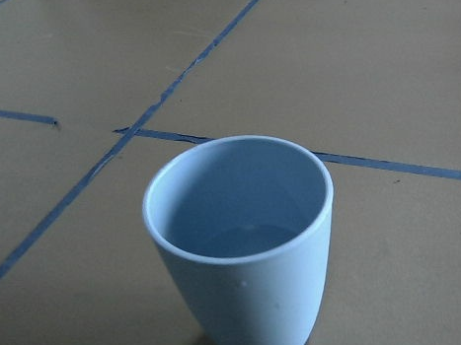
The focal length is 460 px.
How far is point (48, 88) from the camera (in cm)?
48.9
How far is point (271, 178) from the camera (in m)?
0.223
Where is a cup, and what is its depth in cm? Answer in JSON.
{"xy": [239, 207], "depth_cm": 24.1}
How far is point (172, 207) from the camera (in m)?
0.210
